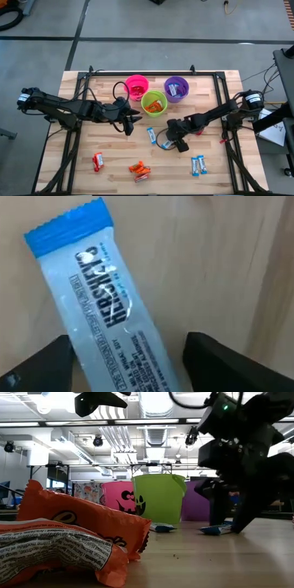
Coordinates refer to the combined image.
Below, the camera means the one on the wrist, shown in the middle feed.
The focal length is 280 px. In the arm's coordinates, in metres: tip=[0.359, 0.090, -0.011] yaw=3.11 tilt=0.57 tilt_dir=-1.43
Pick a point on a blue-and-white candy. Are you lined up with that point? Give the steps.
Blue-and-white candy: pixel (111, 324)
Going straight down, the gripper lands at: (137, 350)
Offset right in the picture ≈ -0.008 m
Offset up in the picture ≈ 0.009 m
Picture right, in the arm's axes = (cos(yaw), sin(yaw)) = (cos(3.11), sin(3.11)) = (-1.000, 0.032)
Picture up, in the arm's axes = (-sin(yaw), cos(yaw)) = (-0.032, -1.000)
Move = offset right · picture right + offset up · picture up = -0.008 · (-1.000, 0.032) + 0.009 · (-0.032, -1.000) = (0.008, -0.009) m
New position = tip + move = (0.359, 0.090) + (0.008, -0.009) = (0.367, 0.081) m
Distance to move = √(0.008² + (-0.009)²) = 0.012 m
Lined up (within 0.02 m)? 0.012 < 0.02, so yes
